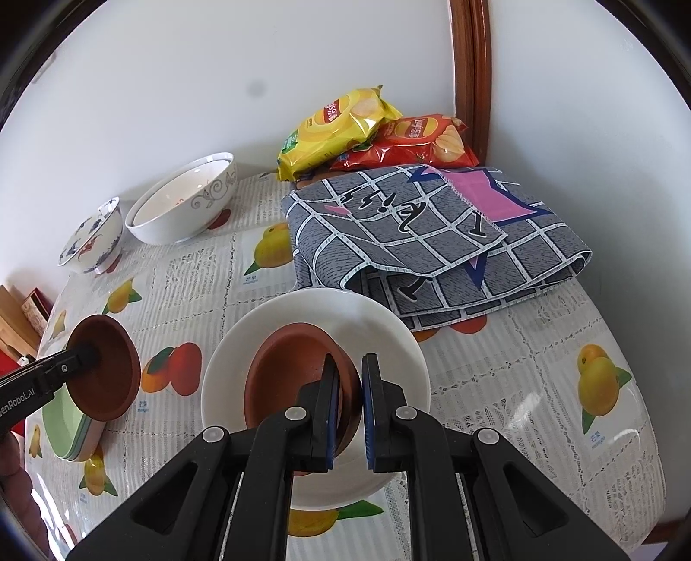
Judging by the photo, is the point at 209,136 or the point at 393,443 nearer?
the point at 393,443

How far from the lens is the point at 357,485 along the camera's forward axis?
0.328 ft

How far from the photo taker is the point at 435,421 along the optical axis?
0.071m

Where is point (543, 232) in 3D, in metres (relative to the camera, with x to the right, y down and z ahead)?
(0.175, -0.057, 0.192)

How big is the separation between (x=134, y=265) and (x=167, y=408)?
273 millimetres

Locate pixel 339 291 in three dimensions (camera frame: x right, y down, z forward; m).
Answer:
(-0.007, -0.002, 0.155)

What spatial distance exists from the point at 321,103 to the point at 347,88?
0.176 feet

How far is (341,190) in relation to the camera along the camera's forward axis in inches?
10.18

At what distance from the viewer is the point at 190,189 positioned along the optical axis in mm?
378

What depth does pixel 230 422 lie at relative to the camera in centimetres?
12.5

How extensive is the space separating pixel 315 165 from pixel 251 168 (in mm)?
174

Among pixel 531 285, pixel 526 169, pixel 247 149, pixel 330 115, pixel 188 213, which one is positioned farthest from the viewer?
pixel 247 149

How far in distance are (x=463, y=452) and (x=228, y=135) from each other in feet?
1.696

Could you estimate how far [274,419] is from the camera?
72 mm

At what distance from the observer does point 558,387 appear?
0.149 m

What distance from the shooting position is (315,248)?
0.185 metres

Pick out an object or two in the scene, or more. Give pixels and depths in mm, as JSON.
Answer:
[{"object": "white bowl", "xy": [388, 337], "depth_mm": 143}, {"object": "folded grey checked cloth", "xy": [432, 228], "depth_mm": 228}]

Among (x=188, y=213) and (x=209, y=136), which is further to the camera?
(x=209, y=136)
